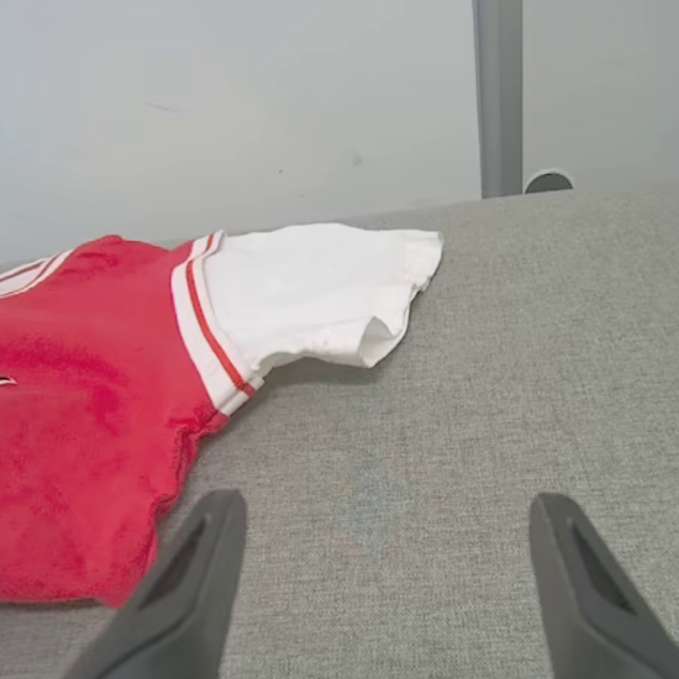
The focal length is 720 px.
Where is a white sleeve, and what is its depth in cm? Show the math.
Position in the image: (311, 284)
Opposite edges: (215, 311), (426, 284)
Size in pixels = √((426 - 215)² + (311 - 284)²) = 213 px
Real size ≈ 9.5 cm
Distance = focal length · real size / size in pixels = 720 · 9.5 / 213 = 32.1 cm
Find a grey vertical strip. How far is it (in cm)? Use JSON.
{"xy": [500, 79], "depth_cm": 59.3}
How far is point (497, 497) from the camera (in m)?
0.237
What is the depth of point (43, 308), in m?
0.324
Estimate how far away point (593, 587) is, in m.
0.087
